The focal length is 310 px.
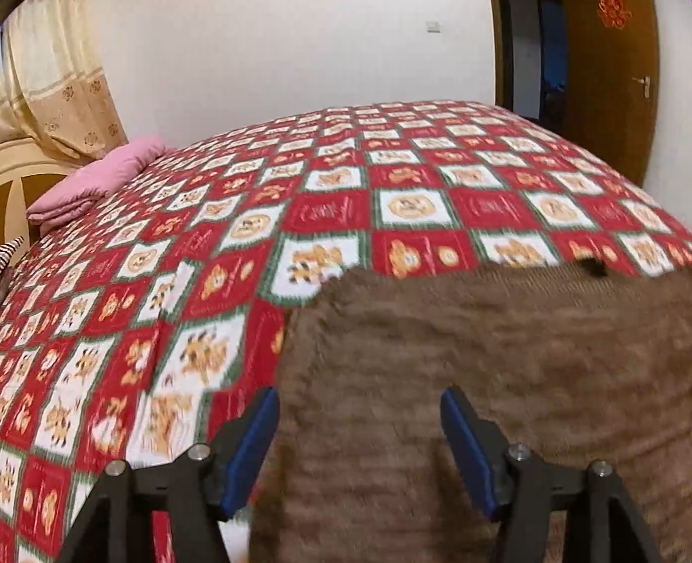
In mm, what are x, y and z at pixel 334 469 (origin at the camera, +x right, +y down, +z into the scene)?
(-6, 91, 129)

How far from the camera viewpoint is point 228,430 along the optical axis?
0.272 ft

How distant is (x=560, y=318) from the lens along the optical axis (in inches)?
7.30

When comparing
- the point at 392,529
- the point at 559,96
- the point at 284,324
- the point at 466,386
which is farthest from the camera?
the point at 559,96

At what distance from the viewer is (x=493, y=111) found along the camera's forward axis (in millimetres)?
781

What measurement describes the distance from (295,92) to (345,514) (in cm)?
199.1

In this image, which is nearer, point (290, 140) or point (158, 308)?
point (158, 308)

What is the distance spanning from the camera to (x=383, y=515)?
0.356ft

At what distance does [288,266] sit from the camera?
10.82 inches

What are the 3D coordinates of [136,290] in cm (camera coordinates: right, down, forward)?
(-26.0, 0.4, 31.7)

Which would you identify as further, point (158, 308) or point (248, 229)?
point (248, 229)

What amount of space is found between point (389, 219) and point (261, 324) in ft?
0.557

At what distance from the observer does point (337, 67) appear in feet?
5.083

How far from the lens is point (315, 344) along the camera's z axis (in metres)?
0.180

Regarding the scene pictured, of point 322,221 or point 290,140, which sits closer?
point 322,221

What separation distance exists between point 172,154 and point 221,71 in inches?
33.18

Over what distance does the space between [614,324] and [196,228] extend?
19.35 inches

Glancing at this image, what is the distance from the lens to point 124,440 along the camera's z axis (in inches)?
6.36

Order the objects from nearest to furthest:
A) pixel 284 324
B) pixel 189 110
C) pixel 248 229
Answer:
pixel 284 324 → pixel 248 229 → pixel 189 110

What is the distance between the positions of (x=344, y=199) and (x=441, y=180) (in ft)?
0.449

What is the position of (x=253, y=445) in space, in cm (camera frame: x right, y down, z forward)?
(-3.0, 5.0, 8.3)

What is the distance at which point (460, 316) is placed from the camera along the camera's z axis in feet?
0.657

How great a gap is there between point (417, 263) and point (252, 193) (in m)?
0.298
